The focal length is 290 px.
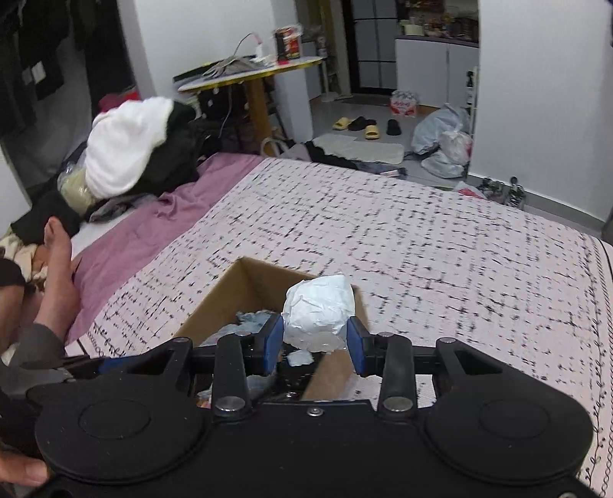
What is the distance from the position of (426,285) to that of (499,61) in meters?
1.240

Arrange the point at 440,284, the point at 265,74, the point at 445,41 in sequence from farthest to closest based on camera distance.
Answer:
the point at 445,41, the point at 265,74, the point at 440,284

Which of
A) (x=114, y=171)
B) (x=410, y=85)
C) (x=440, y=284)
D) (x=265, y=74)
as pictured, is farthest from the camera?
(x=410, y=85)

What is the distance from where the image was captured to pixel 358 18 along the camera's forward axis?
2.347 m

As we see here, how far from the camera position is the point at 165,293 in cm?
42.6

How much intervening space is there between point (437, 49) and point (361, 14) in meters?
1.124

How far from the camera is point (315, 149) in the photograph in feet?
5.007

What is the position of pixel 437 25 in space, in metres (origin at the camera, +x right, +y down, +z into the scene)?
(1.157, -2.151, 1.859)

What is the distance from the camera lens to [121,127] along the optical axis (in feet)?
2.107

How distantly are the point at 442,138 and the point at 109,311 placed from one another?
5.348 feet

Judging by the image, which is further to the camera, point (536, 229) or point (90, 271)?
point (90, 271)

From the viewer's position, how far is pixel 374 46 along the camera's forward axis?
2519 mm

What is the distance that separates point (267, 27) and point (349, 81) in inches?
72.88

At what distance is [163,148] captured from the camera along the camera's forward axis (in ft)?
2.243

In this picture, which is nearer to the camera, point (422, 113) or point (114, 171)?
point (114, 171)

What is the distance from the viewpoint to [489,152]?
121.2 centimetres

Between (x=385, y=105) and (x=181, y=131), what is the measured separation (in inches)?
95.93

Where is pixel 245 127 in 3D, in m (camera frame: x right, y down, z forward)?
(-0.376, -0.682, 1.416)

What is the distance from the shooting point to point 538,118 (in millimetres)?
929

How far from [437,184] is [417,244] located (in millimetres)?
1119

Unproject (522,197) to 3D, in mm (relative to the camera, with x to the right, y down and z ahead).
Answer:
(1016, -271, 1115)

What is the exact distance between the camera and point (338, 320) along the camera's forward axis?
135mm

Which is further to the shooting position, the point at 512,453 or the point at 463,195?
the point at 463,195
